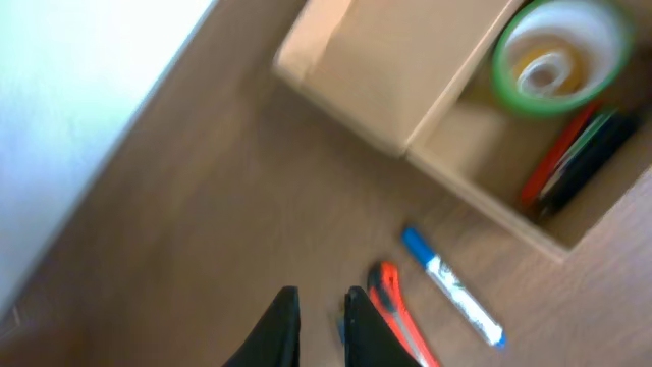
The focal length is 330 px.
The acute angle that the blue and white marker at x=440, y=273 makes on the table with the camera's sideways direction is 48°.
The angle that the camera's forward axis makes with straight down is 19°.
